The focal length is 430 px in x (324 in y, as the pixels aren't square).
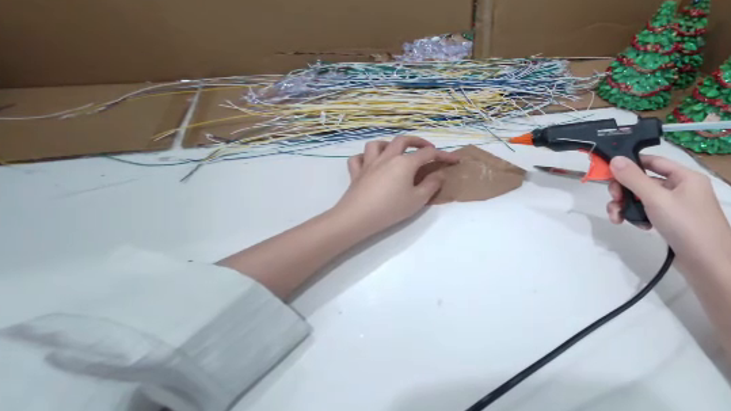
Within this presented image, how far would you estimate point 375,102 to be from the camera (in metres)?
0.502

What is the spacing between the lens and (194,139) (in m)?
0.505

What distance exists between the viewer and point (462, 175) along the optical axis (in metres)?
0.406

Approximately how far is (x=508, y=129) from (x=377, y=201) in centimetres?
21.2

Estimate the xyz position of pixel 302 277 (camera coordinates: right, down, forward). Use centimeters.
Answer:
(-3.7, 6.3, 33.2)

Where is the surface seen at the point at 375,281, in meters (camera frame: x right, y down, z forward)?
(0.011, 0.072, 0.342)

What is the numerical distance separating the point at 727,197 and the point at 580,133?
20.8cm

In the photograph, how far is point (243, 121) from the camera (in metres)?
0.517

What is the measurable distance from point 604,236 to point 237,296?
0.880 feet

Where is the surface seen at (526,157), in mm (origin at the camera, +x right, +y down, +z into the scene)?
(162, -64, 420)

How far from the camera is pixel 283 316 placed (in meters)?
0.309

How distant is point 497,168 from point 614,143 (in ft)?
0.478

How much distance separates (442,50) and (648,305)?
0.543 m

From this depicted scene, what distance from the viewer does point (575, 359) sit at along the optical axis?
267 mm

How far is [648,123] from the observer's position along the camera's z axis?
0.851 feet

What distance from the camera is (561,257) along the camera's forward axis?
32.4cm

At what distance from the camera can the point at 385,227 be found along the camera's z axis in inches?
13.93
